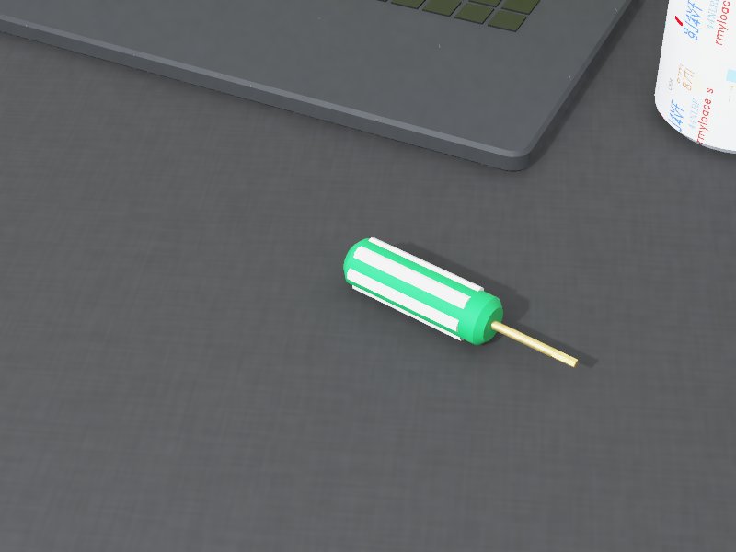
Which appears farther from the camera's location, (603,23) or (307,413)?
(603,23)

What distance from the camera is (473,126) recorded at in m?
0.578

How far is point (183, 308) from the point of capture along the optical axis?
51.0 cm

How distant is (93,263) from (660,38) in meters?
0.325

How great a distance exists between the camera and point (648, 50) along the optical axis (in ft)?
2.112

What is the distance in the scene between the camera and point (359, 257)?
19.67 inches

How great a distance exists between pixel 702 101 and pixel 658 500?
0.695 feet

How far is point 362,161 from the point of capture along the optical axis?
58.0 cm

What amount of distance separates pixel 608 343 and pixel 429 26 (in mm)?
234

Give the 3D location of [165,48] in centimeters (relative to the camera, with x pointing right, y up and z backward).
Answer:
(-10.6, 11.9, -63.8)

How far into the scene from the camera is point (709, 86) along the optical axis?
1.813 ft

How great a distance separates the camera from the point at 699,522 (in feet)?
1.388

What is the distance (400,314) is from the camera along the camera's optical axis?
19.82 inches

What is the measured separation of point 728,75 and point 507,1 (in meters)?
0.156

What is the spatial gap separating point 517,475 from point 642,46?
0.298m

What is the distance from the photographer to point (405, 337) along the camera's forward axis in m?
0.494

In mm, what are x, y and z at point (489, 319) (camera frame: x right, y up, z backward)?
(48, -17, -476)

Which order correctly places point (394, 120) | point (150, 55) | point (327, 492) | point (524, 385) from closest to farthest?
point (327, 492), point (524, 385), point (394, 120), point (150, 55)

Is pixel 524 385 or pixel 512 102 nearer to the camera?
pixel 524 385

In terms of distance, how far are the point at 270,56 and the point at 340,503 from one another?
278 millimetres

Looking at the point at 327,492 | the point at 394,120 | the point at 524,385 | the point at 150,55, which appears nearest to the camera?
the point at 327,492

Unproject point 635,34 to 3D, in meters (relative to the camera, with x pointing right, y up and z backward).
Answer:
(0.144, 0.130, -0.655)

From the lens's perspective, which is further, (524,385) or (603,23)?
(603,23)
